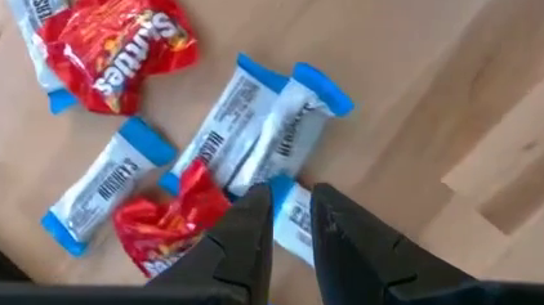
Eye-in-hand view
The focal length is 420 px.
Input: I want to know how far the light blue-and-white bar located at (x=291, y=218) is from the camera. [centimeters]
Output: 21.4 cm.
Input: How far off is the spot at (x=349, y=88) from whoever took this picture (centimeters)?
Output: 21.8 cm.
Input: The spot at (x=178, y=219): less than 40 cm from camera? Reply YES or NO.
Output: YES.
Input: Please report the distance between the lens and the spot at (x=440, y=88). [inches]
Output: 8.3 in.
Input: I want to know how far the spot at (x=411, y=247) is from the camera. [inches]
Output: 2.9 in.
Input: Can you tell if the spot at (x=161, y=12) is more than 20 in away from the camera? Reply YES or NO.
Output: NO.
